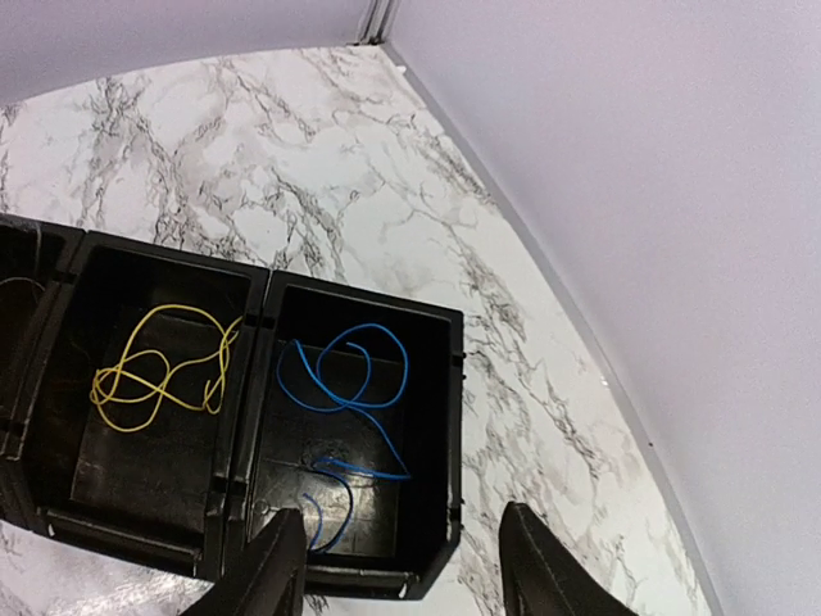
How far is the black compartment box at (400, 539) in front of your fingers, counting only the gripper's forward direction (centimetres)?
10.8 cm.
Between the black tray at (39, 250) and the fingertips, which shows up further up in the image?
The black tray at (39, 250).
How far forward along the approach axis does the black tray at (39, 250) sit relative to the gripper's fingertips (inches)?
6.0 in.
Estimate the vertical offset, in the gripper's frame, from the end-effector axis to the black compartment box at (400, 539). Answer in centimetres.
Down 16.7 cm.
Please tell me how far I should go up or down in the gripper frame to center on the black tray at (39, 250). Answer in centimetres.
Up 2.3 cm.
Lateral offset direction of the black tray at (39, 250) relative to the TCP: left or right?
Left.
